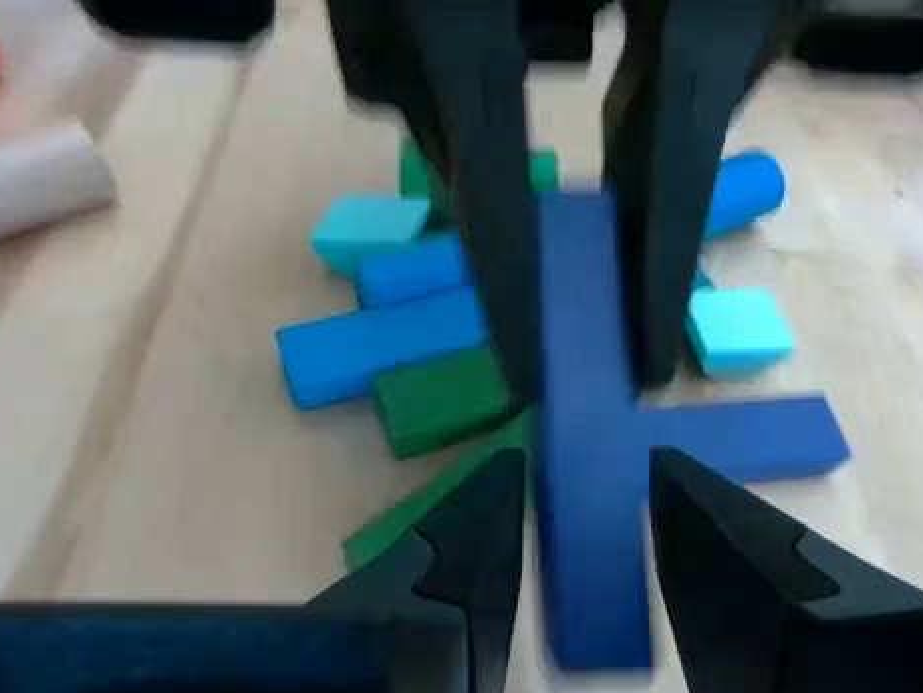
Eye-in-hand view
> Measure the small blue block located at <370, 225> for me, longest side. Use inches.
about 1.6 in
